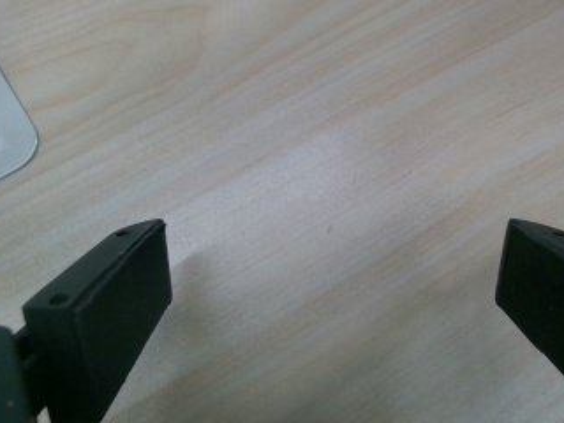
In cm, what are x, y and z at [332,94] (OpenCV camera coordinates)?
(1.7, -4.0, 13.2)

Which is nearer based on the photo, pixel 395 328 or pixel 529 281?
pixel 529 281

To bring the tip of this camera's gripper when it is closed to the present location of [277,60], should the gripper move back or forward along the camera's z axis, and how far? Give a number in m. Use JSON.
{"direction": "forward", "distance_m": 0.022}

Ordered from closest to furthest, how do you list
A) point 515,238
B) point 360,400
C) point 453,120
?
point 515,238 < point 360,400 < point 453,120

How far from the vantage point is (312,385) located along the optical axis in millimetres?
107

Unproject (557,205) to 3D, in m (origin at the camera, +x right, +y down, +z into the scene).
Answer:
(0.091, -0.002, 0.123)

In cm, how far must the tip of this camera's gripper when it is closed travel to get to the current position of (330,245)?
0.6

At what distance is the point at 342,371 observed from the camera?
10.8 centimetres

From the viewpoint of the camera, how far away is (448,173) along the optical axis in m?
0.125

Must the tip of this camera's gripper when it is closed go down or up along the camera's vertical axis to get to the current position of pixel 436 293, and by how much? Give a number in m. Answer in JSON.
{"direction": "down", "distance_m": 0.017}

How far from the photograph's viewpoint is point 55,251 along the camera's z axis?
115 mm

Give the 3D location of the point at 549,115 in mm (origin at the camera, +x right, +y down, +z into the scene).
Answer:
(95, -34, 132)

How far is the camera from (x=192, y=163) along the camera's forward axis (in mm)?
124

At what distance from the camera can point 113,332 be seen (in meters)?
0.071

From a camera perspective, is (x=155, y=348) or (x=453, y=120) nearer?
(x=155, y=348)

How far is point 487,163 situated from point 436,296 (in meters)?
0.049

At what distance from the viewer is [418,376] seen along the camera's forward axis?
10.8 cm

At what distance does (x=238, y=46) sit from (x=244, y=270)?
0.079 meters

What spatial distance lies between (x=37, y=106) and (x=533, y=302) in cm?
15.2

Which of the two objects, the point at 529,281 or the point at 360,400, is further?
the point at 360,400

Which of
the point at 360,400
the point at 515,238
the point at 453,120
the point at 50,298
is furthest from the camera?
the point at 453,120

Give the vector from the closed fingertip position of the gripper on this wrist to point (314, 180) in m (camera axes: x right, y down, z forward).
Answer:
(-0.003, -0.017, 0.010)

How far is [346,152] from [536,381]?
8.9 cm

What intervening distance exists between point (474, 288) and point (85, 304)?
105mm

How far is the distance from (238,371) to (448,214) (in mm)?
80

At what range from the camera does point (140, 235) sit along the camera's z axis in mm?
84

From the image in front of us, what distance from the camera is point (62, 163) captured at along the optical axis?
0.123 meters
